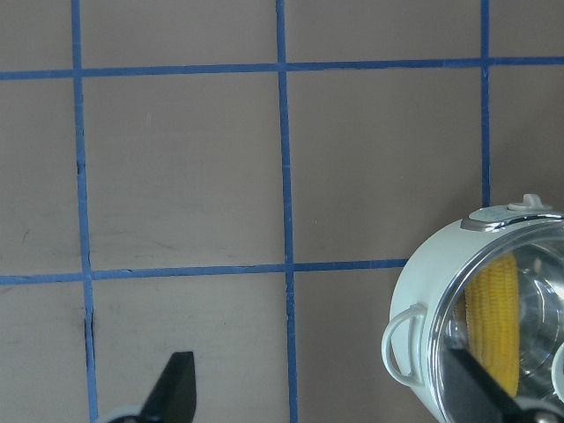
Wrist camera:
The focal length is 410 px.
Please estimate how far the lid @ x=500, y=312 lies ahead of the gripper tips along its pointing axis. 0.232 m
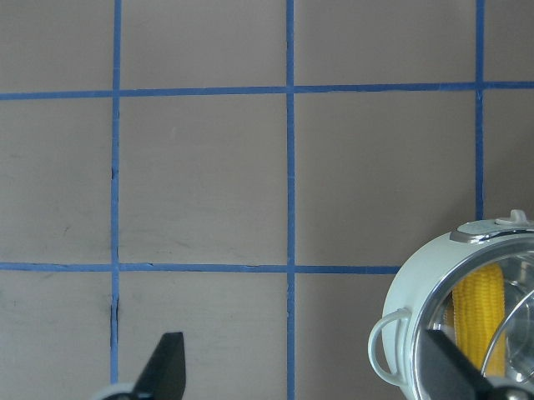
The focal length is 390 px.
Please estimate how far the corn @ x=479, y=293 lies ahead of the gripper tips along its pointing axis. 0.233 m
